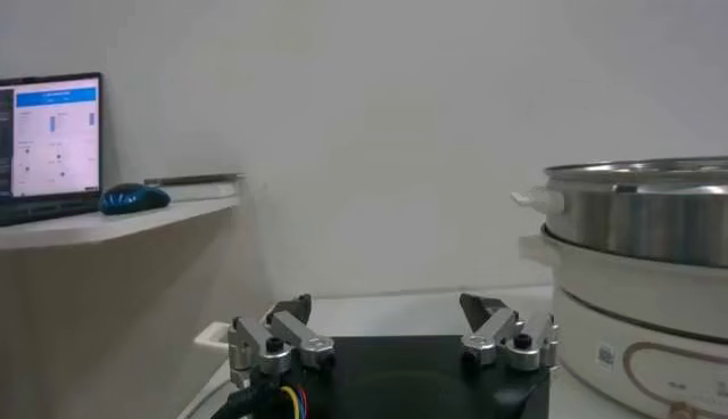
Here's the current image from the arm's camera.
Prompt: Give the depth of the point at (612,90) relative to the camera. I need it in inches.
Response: 25 inches

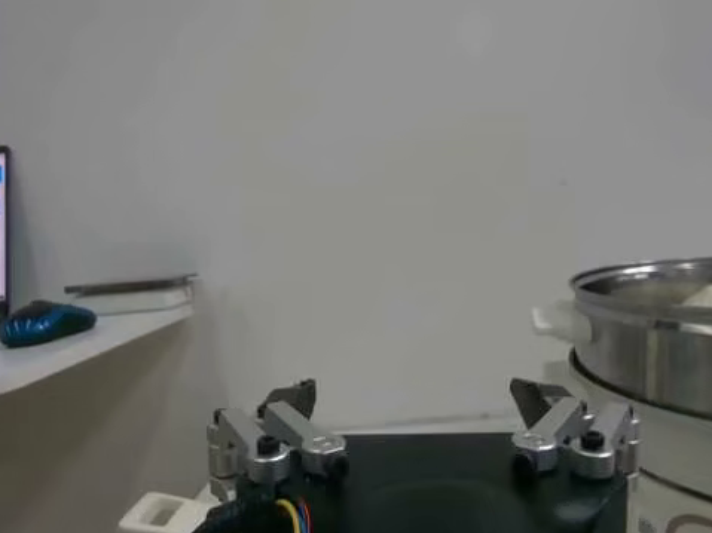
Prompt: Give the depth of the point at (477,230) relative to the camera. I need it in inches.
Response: 27 inches

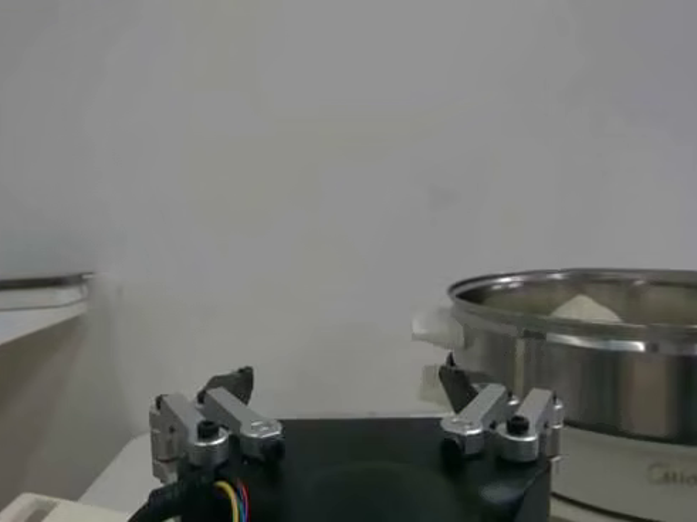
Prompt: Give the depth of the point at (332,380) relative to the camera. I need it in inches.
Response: 28 inches

